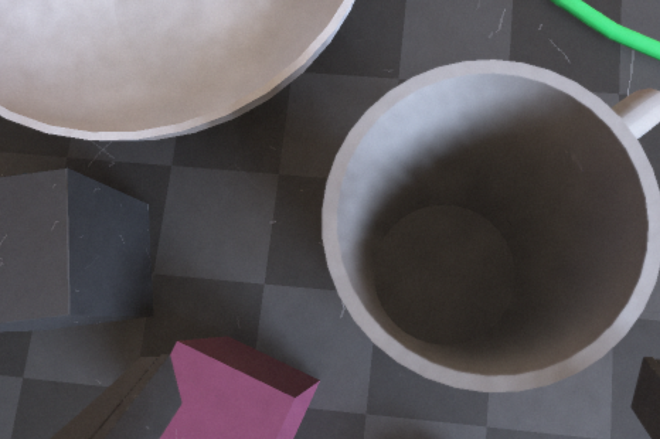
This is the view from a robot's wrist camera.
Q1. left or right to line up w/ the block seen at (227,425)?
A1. left

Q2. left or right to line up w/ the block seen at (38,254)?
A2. left

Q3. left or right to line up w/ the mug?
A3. right

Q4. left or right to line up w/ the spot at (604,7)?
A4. right

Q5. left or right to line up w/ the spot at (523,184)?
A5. right

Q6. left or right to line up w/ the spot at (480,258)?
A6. right

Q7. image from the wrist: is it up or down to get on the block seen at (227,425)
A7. down

